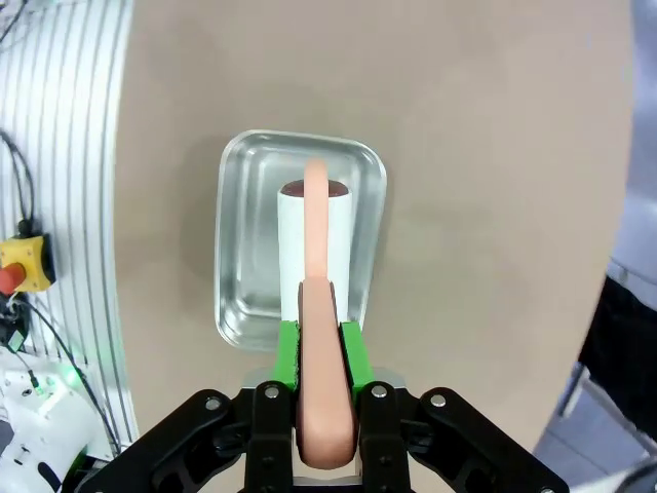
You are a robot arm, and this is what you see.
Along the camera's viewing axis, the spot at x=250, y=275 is 354 mm out.
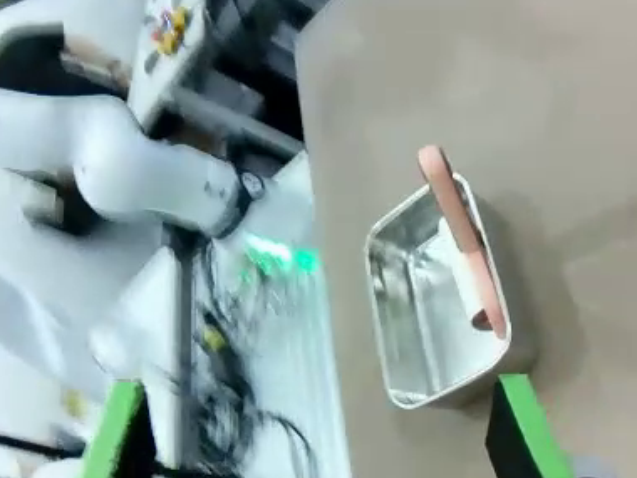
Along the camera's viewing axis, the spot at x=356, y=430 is 580 mm out.
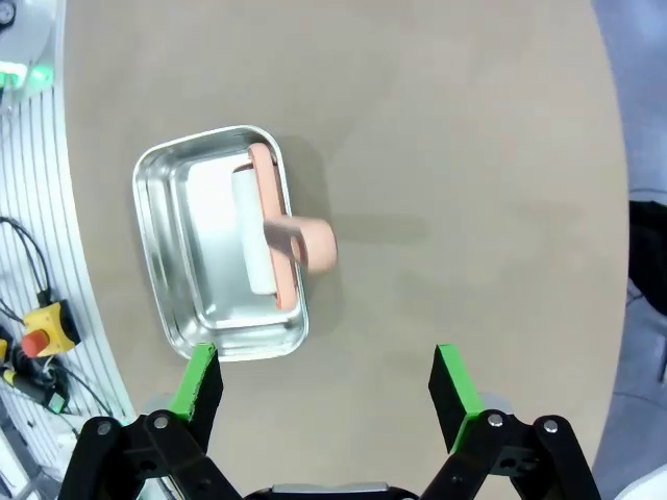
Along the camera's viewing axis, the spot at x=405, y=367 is 362 mm out.
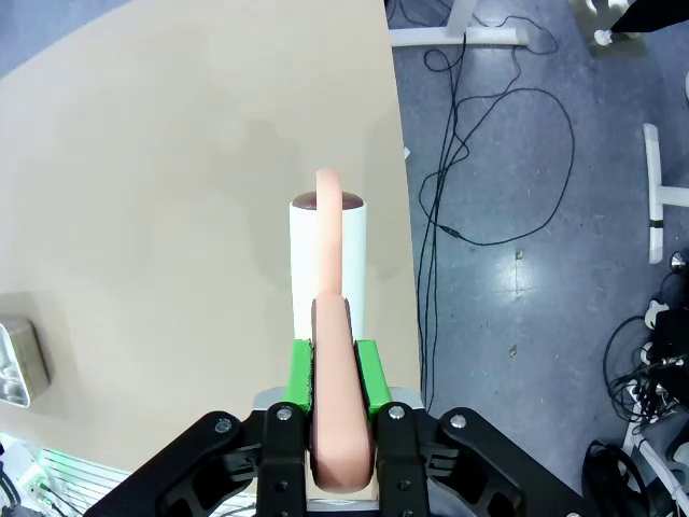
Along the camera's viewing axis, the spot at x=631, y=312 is 1160 mm out.
